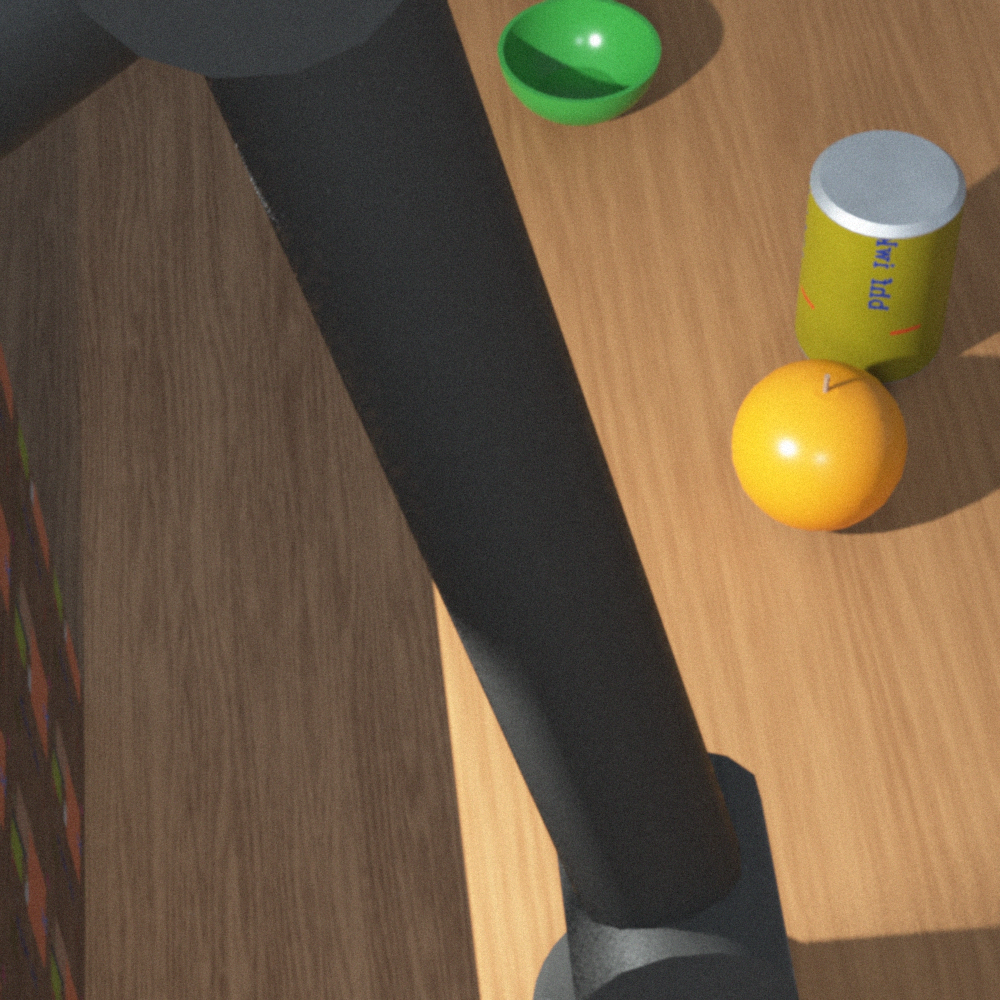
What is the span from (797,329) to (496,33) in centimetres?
28.9

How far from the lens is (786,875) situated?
1113mm

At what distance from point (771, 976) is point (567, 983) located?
0.428ft

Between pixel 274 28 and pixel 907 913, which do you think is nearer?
pixel 274 28

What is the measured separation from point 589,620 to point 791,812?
37.2 centimetres

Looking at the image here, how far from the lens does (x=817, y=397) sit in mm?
1188

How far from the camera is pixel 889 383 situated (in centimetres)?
128.9

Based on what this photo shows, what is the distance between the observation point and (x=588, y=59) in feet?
4.74

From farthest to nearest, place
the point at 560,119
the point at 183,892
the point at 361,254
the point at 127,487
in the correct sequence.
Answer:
the point at 127,487 → the point at 183,892 → the point at 560,119 → the point at 361,254

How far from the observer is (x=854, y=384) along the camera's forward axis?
3.922 feet

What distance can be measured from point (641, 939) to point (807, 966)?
181mm

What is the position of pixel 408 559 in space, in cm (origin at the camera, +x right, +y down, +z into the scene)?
(-8.4, 5.5, 237.4)

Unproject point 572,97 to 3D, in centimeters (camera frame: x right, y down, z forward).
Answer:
(4.0, -22.2, 142.9)

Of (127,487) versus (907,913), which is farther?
(127,487)

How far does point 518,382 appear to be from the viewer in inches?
27.89

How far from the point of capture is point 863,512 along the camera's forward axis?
3.943 ft

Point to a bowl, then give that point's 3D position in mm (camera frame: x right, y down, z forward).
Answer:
[579,59], at (44, -246, 1446)

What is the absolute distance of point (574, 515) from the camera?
75.6cm
